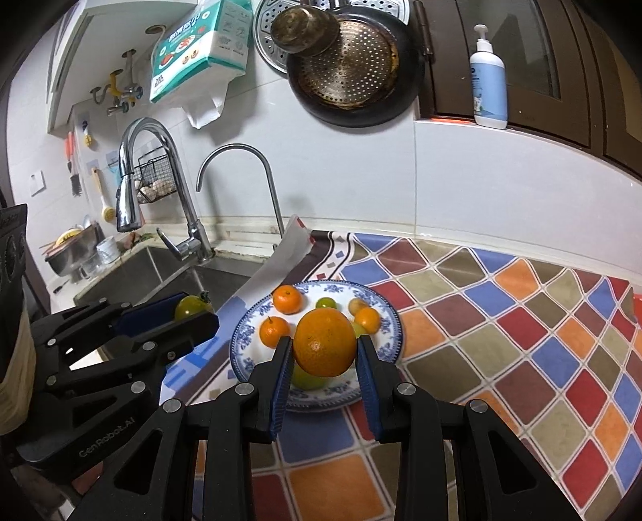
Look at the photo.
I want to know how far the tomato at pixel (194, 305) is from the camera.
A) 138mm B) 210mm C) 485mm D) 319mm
A
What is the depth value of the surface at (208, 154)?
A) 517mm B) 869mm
A
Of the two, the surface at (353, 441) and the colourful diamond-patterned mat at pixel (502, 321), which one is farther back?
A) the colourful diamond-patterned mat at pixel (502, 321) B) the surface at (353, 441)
A
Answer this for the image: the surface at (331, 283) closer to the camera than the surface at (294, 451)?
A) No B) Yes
A
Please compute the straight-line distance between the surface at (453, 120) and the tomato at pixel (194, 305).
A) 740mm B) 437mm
B
